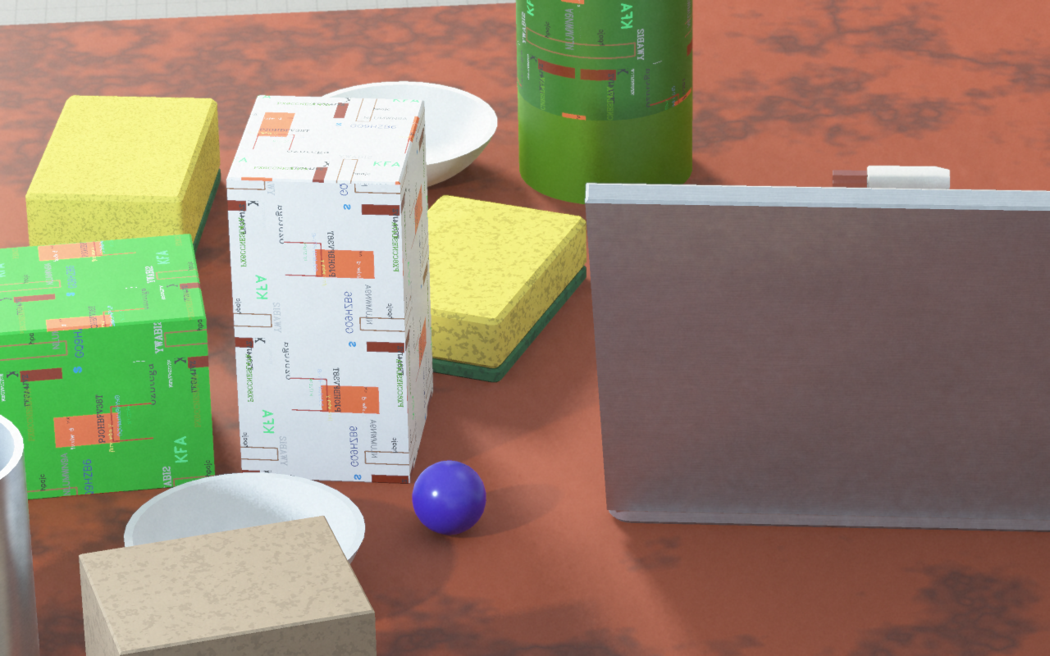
- The box at (331, 287) — depth?
- 5.4 feet
- What's the length of the vector from the ball at (449, 497) to the box at (331, 287)?
- 0.3 feet
- depth of the ball at (449, 497)
- 5.4 feet
- Work out how far the sponge at (497, 281) is from the camera's viewpoint.
- 5.8 feet
